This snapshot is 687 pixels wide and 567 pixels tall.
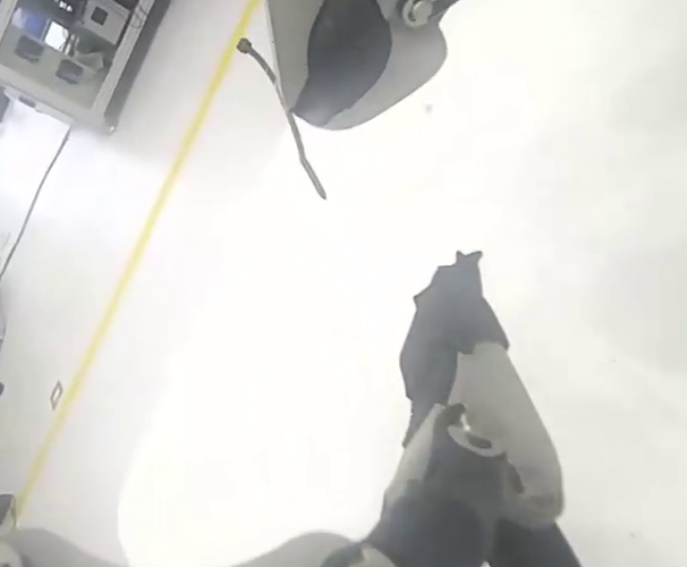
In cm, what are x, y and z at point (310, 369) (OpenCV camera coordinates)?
(-3.4, 7.0, 44.3)

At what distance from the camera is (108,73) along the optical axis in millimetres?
2806

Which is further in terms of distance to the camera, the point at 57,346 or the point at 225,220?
the point at 57,346

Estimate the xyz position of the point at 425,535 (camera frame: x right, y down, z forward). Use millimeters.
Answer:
(9, 34, 80)

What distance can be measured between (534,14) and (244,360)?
0.364 meters

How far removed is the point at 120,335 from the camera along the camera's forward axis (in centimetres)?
210.2

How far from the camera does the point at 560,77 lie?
0.387 m

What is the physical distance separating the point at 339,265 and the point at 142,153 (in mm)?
2458

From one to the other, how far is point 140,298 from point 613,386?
6.693 feet

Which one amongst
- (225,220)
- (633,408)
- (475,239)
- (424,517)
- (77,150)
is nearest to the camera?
(424,517)

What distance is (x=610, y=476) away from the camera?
0.308 meters

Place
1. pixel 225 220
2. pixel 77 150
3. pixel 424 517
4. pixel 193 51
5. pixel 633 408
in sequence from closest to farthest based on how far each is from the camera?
pixel 424 517, pixel 633 408, pixel 225 220, pixel 193 51, pixel 77 150

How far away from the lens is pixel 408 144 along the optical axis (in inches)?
17.77

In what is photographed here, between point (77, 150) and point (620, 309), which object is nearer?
point (620, 309)

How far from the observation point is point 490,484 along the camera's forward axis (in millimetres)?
90

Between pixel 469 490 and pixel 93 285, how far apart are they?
2.717 meters

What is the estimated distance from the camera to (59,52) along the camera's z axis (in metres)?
2.698

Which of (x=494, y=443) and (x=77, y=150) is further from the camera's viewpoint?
(x=77, y=150)

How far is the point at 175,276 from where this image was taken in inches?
76.34

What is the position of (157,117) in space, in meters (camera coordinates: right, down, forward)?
(-1.011, -0.919, 2.555)

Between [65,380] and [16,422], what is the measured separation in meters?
0.636

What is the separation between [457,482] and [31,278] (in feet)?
12.730

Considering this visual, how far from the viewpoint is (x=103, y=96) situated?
283.6 cm
